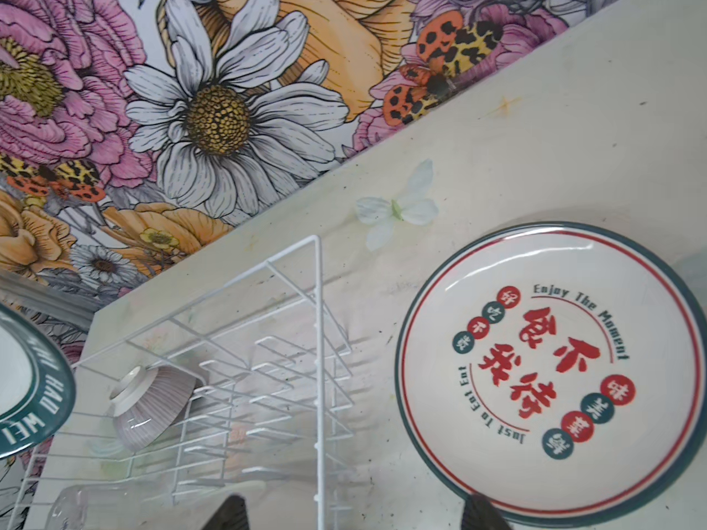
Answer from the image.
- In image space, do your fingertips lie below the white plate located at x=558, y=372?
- Yes.
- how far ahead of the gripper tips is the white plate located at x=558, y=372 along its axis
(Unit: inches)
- Approximately 5.9 inches.
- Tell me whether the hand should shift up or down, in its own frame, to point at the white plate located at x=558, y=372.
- Down.
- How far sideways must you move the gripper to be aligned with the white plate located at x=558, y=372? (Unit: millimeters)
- 146 millimeters to the right.
